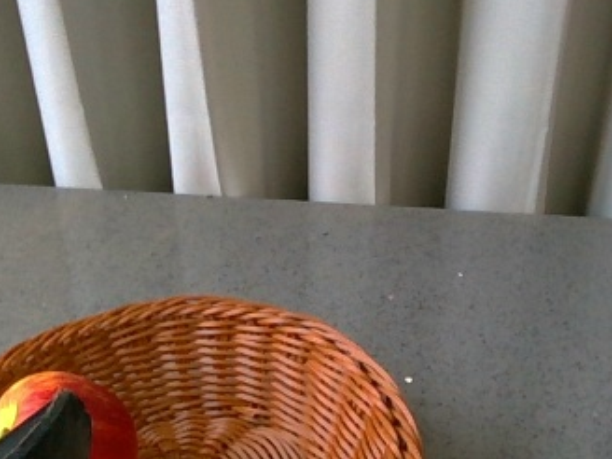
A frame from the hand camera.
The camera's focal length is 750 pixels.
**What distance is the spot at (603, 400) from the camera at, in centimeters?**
I'd estimate 46.3cm.

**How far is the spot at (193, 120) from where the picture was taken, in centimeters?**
It's roughly 67.3cm from the lens.

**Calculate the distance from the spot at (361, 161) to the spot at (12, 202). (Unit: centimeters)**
approx 33.7cm

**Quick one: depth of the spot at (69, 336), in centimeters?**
40.9cm.

